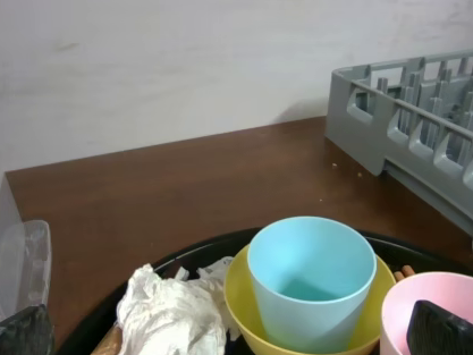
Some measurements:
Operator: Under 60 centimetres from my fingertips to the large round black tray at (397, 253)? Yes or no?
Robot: Yes
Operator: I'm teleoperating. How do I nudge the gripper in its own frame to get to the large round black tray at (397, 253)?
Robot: Right: 14.9 centimetres; down: 12.2 centimetres; forward: 20.4 centimetres
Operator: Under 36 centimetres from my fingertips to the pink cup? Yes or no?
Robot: Yes
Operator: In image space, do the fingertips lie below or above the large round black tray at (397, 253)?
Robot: Below
